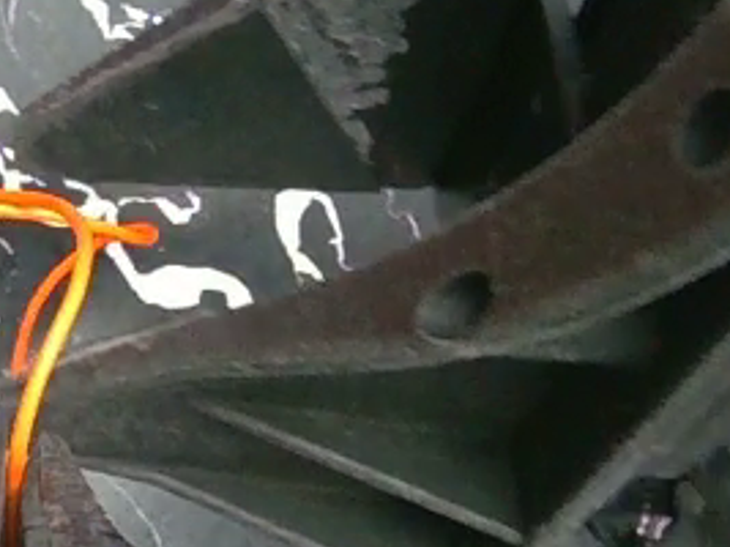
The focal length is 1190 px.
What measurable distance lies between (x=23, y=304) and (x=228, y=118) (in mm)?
122

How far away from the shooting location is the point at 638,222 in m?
0.13

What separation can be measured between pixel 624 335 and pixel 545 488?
0.106 ft

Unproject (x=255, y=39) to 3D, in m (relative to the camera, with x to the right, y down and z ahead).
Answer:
(-0.017, -0.036, 0.185)

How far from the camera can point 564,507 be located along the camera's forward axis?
0.547 feet

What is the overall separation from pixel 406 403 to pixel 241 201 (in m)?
0.17

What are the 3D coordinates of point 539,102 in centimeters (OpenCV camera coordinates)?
(2.4, -2.5, 18.8)

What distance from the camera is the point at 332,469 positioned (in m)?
0.19

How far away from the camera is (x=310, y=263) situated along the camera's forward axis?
1.143ft

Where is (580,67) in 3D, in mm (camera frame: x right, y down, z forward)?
(29, -29, 183)

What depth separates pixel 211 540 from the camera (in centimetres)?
32.6

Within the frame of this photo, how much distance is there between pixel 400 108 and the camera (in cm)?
20.1

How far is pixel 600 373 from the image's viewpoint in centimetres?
16.0

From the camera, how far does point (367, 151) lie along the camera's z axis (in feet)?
0.69

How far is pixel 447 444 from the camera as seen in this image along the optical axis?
176 millimetres
